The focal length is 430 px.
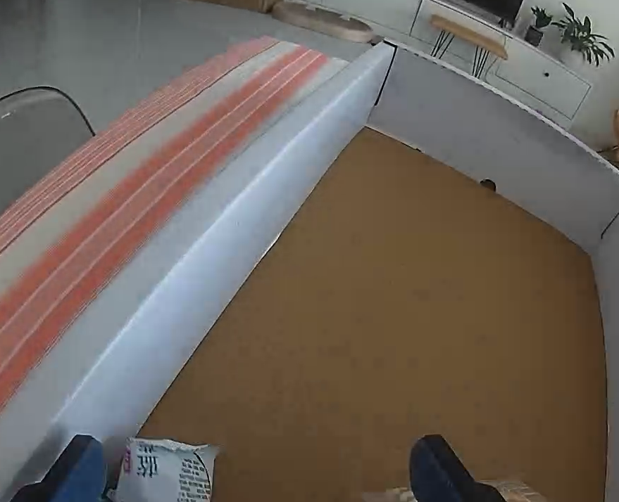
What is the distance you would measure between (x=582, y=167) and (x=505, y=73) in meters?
2.490

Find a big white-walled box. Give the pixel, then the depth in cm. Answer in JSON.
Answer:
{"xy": [179, 290], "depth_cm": 15.6}

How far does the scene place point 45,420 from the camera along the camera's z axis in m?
0.096

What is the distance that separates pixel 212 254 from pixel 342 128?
7.43 inches

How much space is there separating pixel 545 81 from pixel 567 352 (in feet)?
8.845

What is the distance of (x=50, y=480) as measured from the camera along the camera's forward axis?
7.3 centimetres

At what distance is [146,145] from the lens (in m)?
0.306

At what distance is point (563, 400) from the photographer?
259 mm

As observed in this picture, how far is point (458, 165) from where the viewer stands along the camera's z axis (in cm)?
42.5

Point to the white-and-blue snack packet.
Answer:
(165, 498)

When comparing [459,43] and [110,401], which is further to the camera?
[459,43]

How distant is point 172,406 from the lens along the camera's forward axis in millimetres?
185

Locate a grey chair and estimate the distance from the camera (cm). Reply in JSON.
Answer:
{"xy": [17, 143], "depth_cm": 53.4}

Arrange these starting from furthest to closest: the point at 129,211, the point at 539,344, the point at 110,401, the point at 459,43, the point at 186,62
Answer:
the point at 459,43, the point at 186,62, the point at 539,344, the point at 129,211, the point at 110,401

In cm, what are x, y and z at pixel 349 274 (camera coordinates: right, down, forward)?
(2.6, 1.5, 27.5)

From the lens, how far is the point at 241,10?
239.2cm

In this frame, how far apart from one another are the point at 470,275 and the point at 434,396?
0.116m

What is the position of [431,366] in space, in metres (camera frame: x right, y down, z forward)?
(0.073, 0.066, 0.244)

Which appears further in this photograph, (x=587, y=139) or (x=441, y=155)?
(x=587, y=139)

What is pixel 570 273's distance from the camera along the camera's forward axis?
36.5 cm
